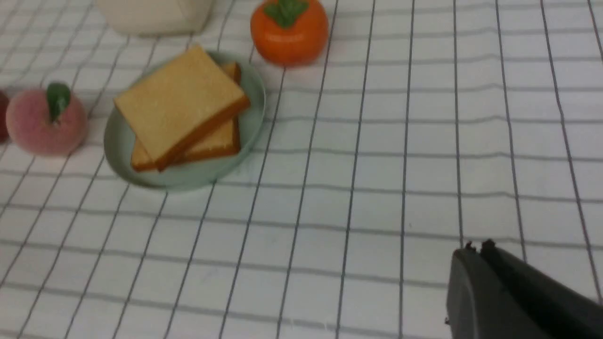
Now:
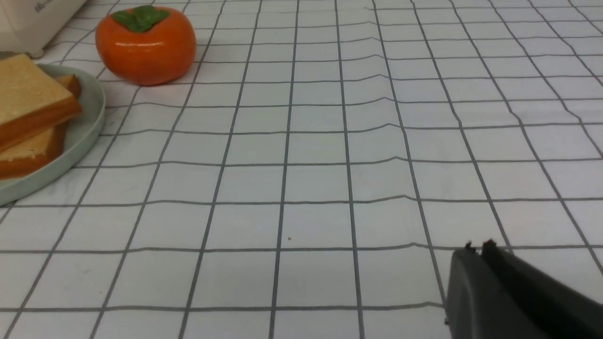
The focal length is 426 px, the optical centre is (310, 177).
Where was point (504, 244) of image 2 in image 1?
[584, 243]
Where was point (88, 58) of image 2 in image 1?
[238, 34]
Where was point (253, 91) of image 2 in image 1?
[377, 73]
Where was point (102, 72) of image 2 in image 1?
[253, 52]
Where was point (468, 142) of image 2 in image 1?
[567, 139]
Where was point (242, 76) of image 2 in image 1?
[366, 56]
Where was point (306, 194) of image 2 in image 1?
[423, 186]
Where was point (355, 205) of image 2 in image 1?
[462, 199]
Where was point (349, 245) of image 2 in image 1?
[457, 234]
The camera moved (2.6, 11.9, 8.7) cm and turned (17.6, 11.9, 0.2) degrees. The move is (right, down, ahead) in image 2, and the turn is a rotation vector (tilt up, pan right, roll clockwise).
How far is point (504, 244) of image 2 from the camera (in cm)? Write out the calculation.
Same point in image 1: (584, 243)
Lens distortion: small
Without the rotation = (584, 243) rotated by (-17.6, -11.9, -0.2) degrees = (491, 372)
Parallax in y = 372 - 244 = 128 px
Pixels from centre = 372 - 177 = 195 px
Depth = (focal length * move down - pixels from centre * move ahead) / parallax = (426 * 11.9 - 195 * 8.7) / 128 = (5069.4 - 1696.5) / 128 = 3372.9 / 128 = 26.4 cm
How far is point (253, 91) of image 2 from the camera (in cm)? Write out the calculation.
Same point in image 1: (377, 73)
Lens distortion: small
Without the rotation = (377, 73) rotated by (-17.6, -11.9, -0.2) degrees = (287, 207)
Parallax in y = 207 - 91 = 116 px
Pixels from centre = 207 - 177 = 30 px
Depth = (focal length * move down - pixels from centre * move ahead) / parallax = (426 * 11.9 - 30 * 8.7) / 116 = (5069.4 - 261) / 116 = 4808.4 / 116 = 41.5 cm
